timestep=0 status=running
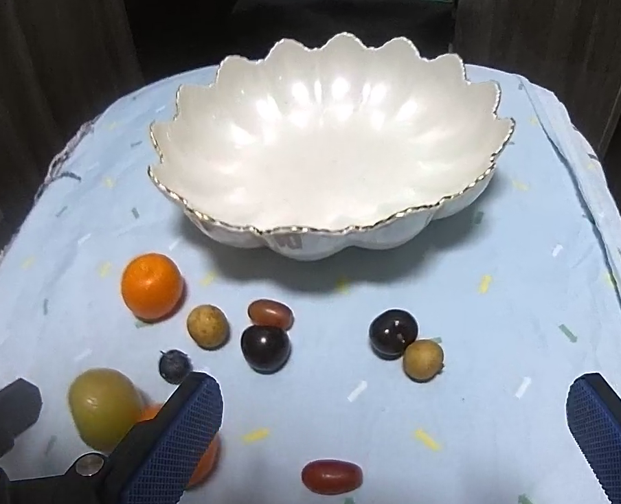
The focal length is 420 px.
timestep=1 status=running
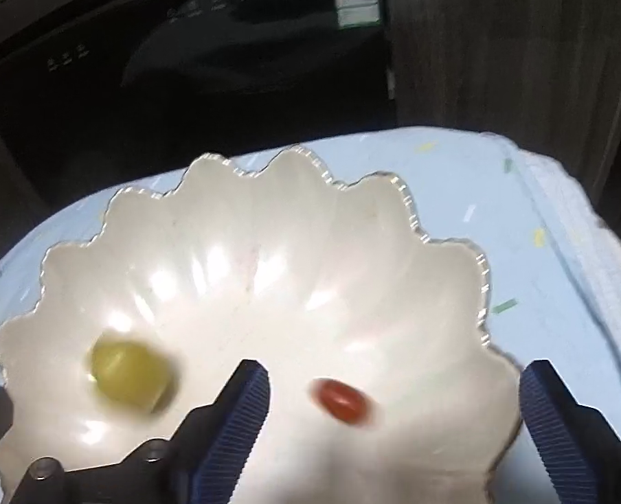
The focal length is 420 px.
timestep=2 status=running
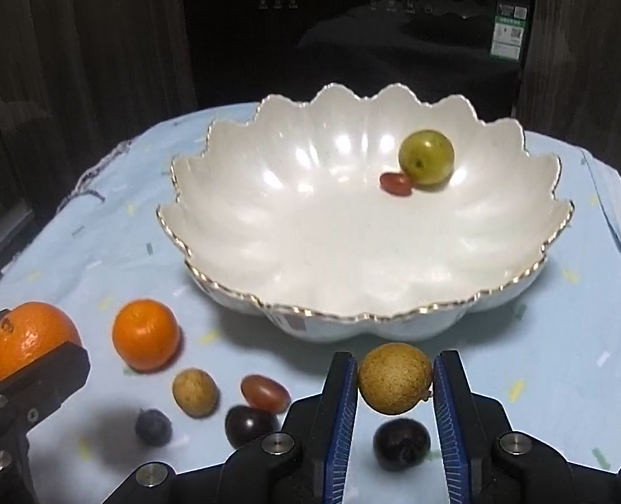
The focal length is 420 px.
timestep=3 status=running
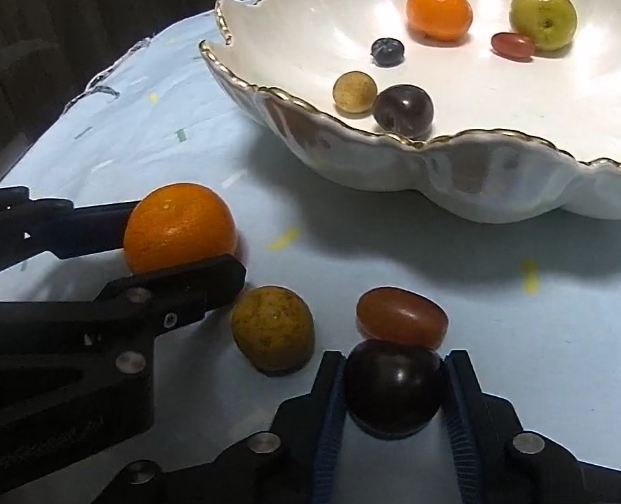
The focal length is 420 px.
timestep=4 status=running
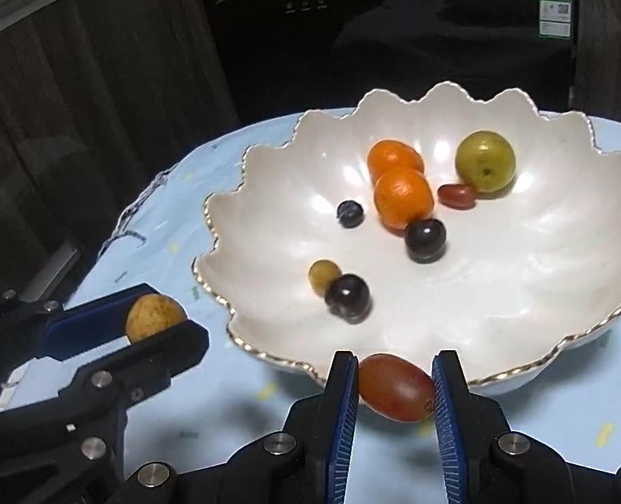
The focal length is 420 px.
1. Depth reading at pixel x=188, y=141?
Depth: 74.7 cm.
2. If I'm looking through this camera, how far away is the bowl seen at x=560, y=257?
The camera is 24.0 cm from the bowl seen at x=560, y=257.
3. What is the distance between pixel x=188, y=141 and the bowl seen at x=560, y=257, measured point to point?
~67.3 cm
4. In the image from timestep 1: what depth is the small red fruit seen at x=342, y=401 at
It's 19.4 cm away.
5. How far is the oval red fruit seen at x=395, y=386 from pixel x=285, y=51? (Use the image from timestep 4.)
Close to 64.8 cm.
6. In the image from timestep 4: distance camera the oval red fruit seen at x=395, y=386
I'd estimate 11.6 cm.
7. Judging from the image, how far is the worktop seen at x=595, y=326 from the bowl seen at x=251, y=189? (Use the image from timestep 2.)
roughly 29.1 cm
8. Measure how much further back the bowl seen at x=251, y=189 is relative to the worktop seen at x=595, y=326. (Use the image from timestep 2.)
13.0 cm.
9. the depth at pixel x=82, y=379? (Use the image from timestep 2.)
Around 14.5 cm.
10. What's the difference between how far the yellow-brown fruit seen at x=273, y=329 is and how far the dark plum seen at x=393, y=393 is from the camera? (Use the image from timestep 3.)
About 2.0 cm further away.
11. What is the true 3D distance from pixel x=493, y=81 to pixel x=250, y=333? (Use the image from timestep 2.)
Estimated: 51.6 cm.
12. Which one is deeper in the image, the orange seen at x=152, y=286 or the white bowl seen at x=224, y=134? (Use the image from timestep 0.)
The more distant is the white bowl.
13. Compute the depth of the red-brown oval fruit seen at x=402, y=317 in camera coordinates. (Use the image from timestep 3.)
I'd say 12.3 cm.
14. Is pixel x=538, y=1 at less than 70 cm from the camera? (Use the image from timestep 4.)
Yes.
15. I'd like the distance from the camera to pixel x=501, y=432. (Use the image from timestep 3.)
Looks like 7.4 cm.
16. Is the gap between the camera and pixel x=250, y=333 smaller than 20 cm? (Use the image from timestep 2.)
No.
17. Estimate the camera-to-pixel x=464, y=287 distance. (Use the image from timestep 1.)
About 17.1 cm.
